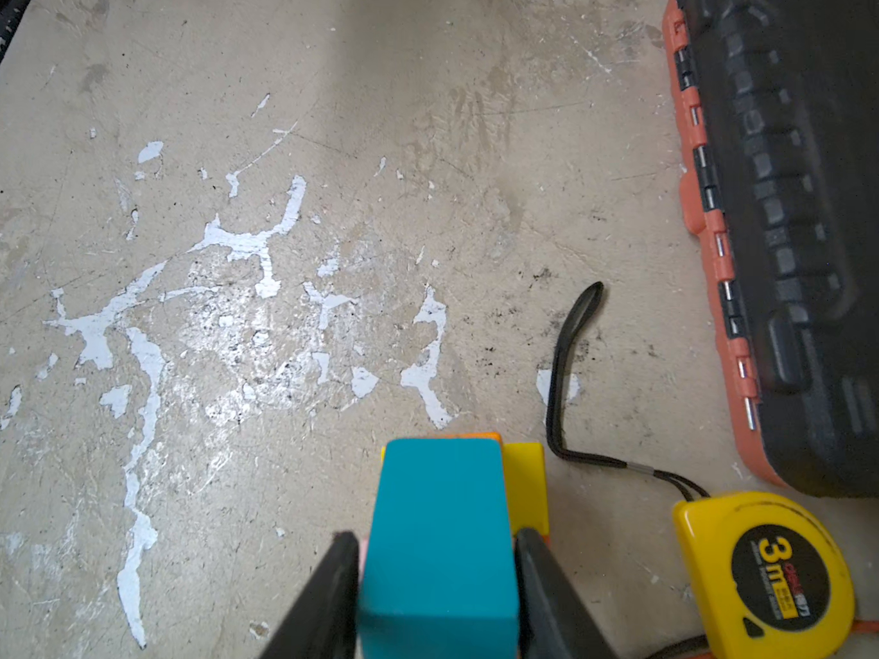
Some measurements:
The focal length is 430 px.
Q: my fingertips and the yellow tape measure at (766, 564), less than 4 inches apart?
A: no
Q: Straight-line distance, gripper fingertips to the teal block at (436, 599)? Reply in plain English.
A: From the fingertips, the distance to the teal block at (436, 599) comes to 0.6 inches.
